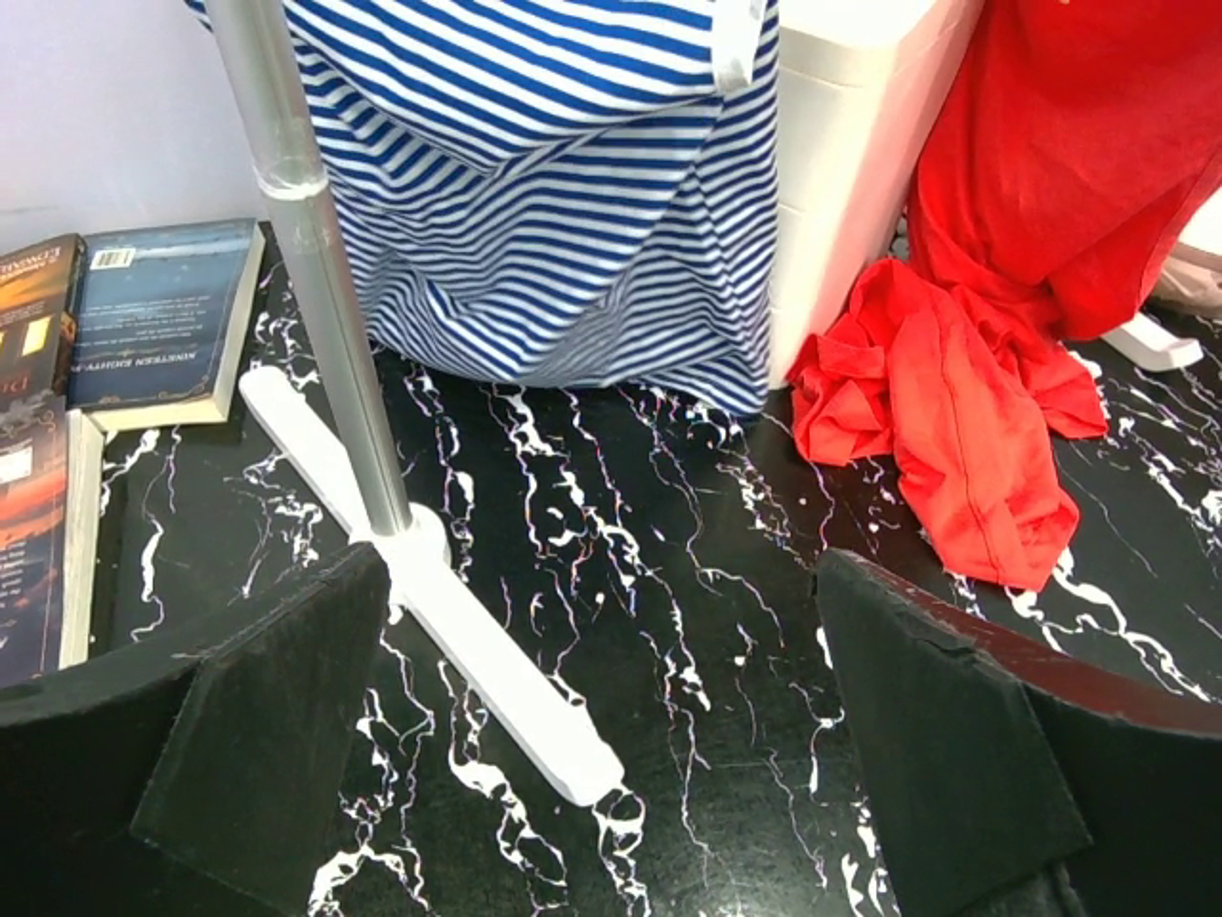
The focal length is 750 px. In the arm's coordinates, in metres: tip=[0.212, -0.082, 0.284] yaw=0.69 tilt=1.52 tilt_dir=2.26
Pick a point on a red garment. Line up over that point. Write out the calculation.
Red garment: at (1072, 157)
Going straight down, the gripper lands at: (588, 845)
Error right in the image ≈ 0.267 m
Error up in the image ≈ 0.324 m
Image right, in the arm's axes = (cos(yaw), sin(yaw)) = (cos(0.69), sin(0.69)) = (0.771, 0.637)
Image up, in the arm's axes = (-sin(yaw), cos(yaw)) = (-0.637, 0.771)
Move = error right × image right + error up × image up = 0.267 × (0.771, 0.637) + 0.324 × (-0.637, 0.771) = (-0.001, 0.420) m
New position = tip + move = (0.212, -0.082) + (-0.001, 0.420) = (0.211, 0.338) m
Distance to move = √((-0.001)² + 0.420²) = 0.420 m
Already lined up (within 0.02 m)? 0.420 ≥ 0.02, so no
